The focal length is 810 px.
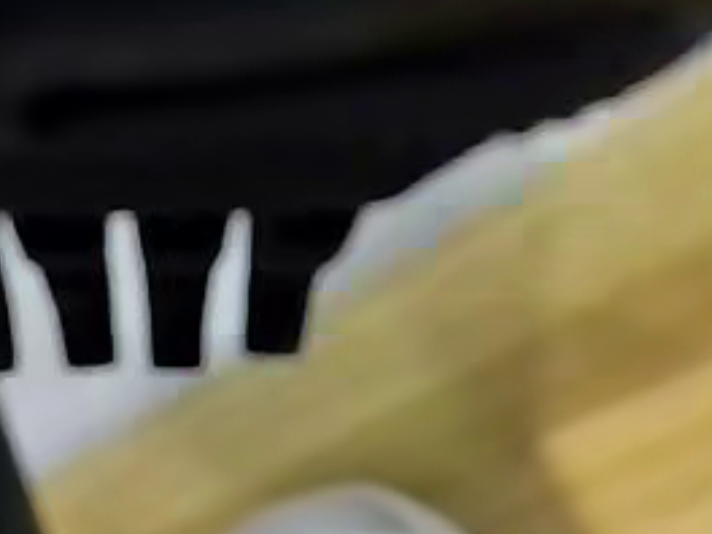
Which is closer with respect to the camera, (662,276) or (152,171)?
(152,171)

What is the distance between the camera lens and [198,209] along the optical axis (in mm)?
69

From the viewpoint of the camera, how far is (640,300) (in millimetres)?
253

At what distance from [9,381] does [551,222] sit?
21.7 centimetres

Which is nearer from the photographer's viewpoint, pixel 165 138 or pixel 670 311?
pixel 165 138

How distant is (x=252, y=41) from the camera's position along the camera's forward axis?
0.050 m

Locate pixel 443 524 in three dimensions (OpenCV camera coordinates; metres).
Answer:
(0.019, 0.057, 0.182)

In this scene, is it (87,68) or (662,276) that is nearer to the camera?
(87,68)

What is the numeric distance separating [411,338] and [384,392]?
0.79 inches

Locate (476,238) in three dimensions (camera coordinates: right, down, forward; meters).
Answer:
(0.034, -0.008, 0.256)

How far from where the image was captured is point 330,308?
0.266 meters

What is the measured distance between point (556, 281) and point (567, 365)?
2.6 centimetres

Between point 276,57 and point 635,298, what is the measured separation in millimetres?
218

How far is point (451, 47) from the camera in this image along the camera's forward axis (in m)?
0.056

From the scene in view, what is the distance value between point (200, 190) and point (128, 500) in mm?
252

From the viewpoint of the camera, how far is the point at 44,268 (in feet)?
0.340

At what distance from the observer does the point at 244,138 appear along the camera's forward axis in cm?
5.9

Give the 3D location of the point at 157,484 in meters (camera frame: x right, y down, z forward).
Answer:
(-0.072, 0.080, 0.285)

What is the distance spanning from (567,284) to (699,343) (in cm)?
3.8

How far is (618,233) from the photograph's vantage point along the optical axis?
25.0cm

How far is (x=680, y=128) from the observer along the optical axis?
24.4 cm
